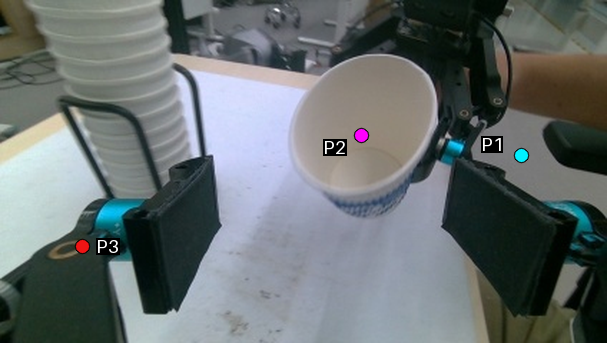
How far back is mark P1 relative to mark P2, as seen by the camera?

About 1.307 m further away.

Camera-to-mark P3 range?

Approximately 0.063 m.

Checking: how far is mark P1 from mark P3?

About 1.805 m apart.

